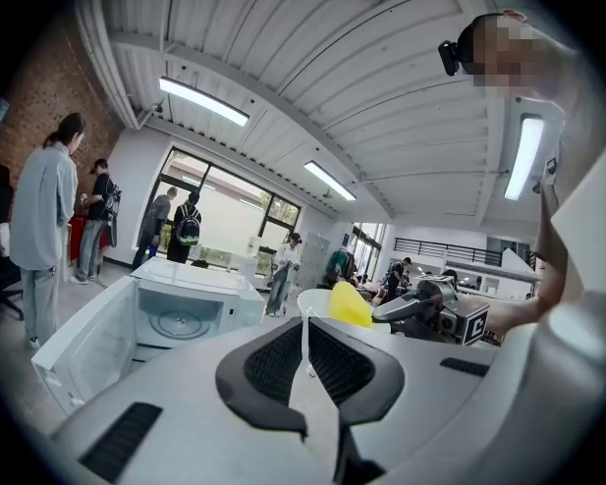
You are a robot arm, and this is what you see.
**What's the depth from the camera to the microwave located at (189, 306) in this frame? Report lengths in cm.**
53.5 centimetres

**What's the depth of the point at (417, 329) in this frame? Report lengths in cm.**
20.1 centimetres

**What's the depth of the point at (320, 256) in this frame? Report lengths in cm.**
415.9 centimetres

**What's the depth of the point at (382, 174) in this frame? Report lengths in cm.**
220.4 centimetres

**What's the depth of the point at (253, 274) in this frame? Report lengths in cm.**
307.7 centimetres

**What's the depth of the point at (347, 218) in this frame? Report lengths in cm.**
436.4 centimetres

